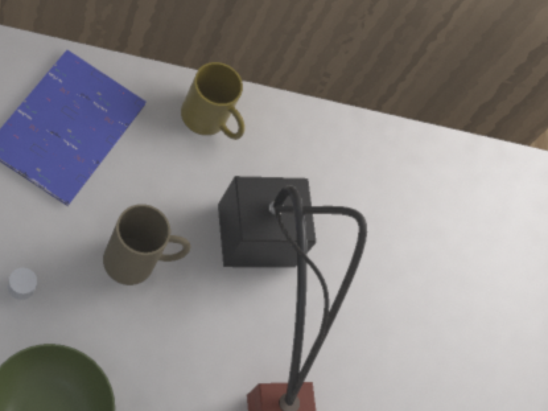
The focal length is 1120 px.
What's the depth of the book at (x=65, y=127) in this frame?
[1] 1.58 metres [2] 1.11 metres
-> 1
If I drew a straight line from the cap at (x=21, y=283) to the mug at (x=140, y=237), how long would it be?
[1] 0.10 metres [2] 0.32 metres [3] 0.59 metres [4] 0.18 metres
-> 4
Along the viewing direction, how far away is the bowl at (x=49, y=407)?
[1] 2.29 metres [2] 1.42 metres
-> 2
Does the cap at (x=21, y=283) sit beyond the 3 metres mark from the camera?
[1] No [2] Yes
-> 1
